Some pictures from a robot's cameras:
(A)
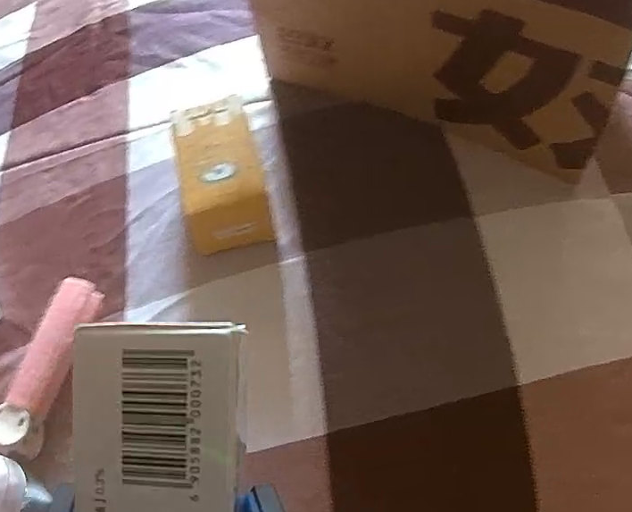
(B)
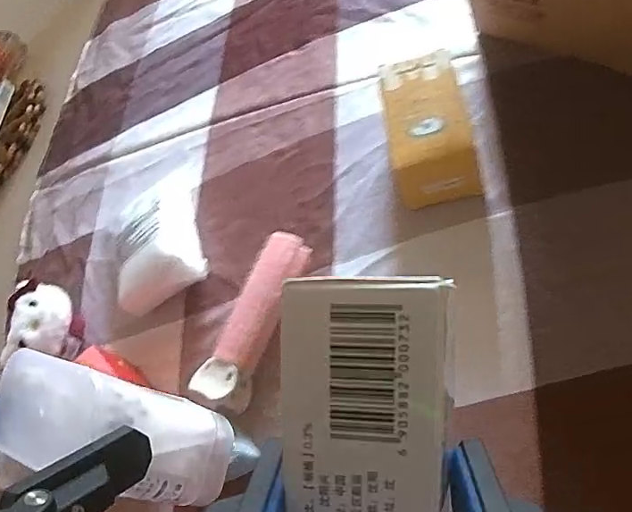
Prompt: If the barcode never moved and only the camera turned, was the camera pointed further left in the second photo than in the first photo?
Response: yes

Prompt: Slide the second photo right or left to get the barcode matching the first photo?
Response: left

